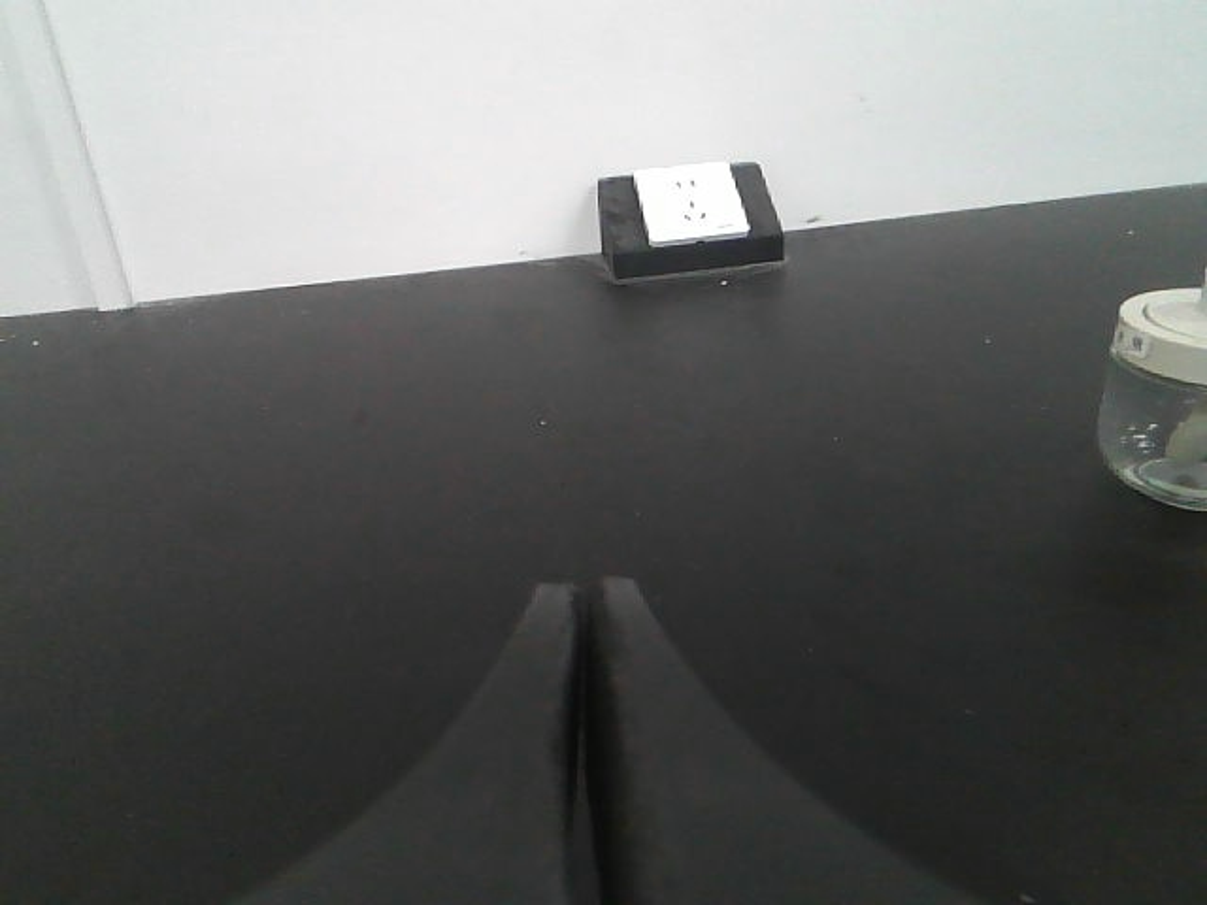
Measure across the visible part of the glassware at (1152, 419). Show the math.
Actual size ≈ 9.1 cm
Endpoints: (1152, 291), (1152, 498)
Apparent size = 498 - 291 = 207 px
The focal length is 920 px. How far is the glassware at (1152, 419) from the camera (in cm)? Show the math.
Distance from the camera = focal length × actual size / apparent size = 920 × 9.1 / 207 = 40.4 cm
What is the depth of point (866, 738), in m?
0.31
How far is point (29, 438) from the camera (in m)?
0.58
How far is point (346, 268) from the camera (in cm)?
84.5
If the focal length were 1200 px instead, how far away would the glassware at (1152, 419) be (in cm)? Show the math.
Distance from the camera = focal length × actual size / apparent size = 1200 × 9.1 / 207 = 52.8 cm
